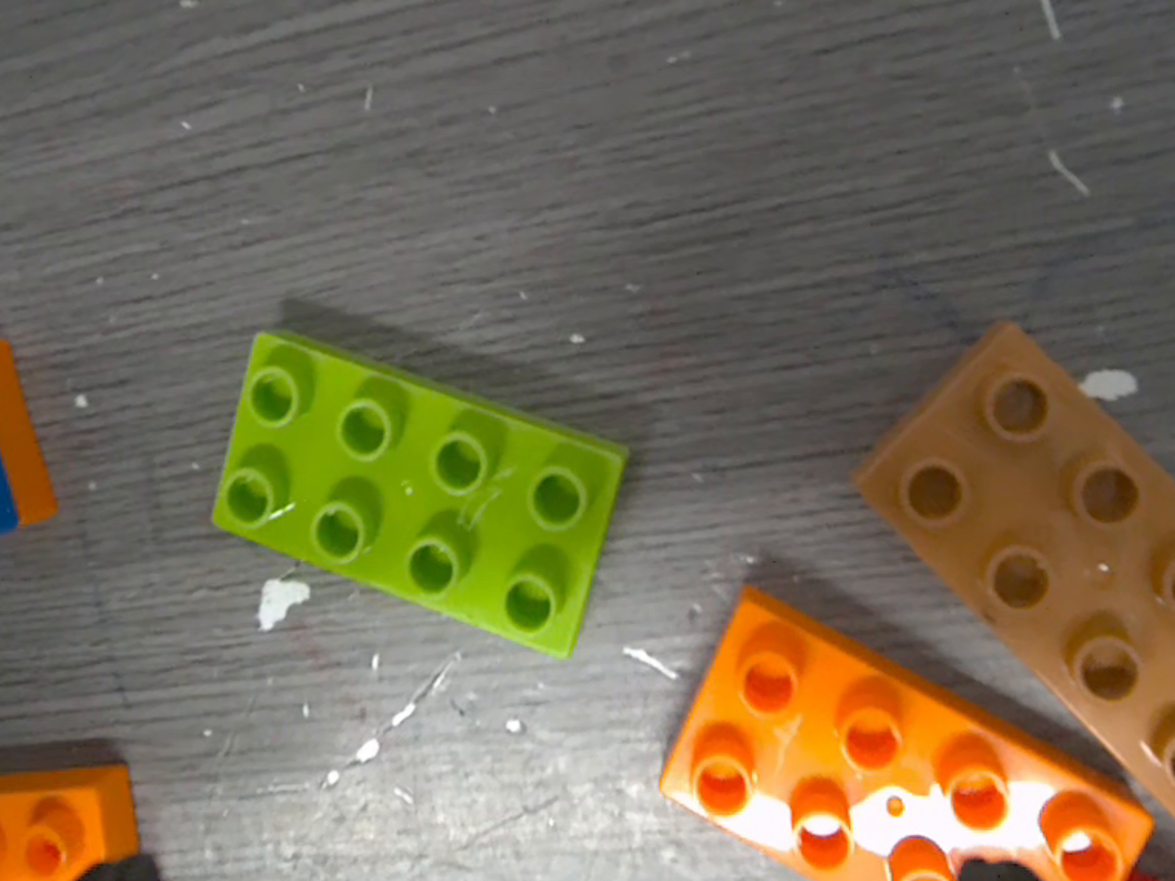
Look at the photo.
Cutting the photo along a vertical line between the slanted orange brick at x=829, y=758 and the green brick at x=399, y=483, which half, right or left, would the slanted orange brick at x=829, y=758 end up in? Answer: Right
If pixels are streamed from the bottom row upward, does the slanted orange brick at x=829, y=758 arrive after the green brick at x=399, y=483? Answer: No
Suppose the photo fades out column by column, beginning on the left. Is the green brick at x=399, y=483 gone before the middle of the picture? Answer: Yes
